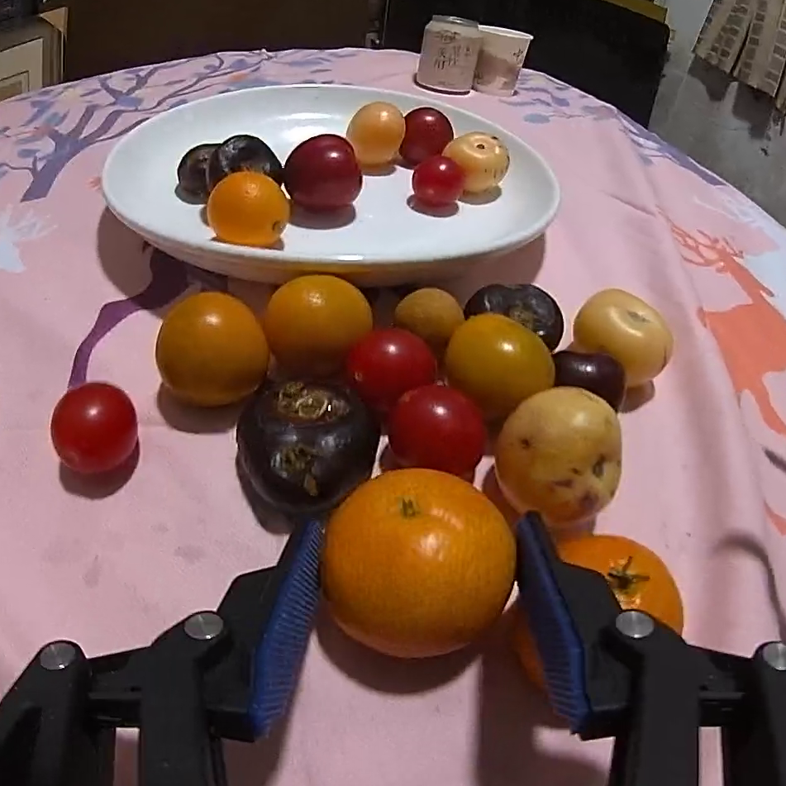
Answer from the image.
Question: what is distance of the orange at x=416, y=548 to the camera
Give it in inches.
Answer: approximately 4.0in

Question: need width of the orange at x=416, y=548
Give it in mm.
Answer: approximately 42mm

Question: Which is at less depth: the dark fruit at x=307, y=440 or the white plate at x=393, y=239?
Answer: the dark fruit

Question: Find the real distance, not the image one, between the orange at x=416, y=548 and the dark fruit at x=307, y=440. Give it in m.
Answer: approximately 0.053m

